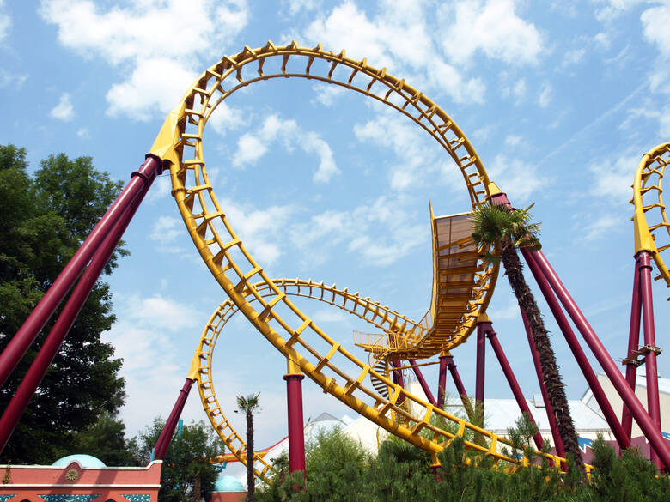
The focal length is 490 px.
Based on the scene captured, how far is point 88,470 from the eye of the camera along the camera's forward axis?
11641mm

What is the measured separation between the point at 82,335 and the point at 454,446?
636 inches

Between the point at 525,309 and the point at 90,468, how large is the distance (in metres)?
10.6

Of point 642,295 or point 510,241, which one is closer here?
point 510,241

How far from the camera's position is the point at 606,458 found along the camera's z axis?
6.02 m

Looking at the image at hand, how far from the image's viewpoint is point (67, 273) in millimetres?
8172

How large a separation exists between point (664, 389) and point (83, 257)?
3728 centimetres

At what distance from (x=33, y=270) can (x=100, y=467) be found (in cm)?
821

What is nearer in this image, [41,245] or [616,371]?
[616,371]

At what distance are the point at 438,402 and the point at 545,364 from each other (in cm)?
974

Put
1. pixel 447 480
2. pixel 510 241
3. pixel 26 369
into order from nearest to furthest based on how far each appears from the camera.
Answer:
pixel 447 480
pixel 510 241
pixel 26 369

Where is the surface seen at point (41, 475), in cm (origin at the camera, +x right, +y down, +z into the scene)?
(-676, 519, 1123)

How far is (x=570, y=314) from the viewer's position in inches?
409

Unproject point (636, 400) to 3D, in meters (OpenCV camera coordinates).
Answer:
(5.48, 2.71, 8.85)

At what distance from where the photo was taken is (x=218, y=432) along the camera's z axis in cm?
1966

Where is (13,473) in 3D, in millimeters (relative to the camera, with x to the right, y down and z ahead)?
(-7272, 5029, 11016)

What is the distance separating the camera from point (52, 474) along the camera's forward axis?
11.3 meters

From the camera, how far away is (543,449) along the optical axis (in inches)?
258

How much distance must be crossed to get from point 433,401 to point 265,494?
7.26m

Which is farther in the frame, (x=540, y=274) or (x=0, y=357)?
(x=540, y=274)

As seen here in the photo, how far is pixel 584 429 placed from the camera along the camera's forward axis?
1309 inches

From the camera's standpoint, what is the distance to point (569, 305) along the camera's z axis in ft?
34.1

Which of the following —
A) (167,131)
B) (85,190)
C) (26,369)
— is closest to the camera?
(167,131)
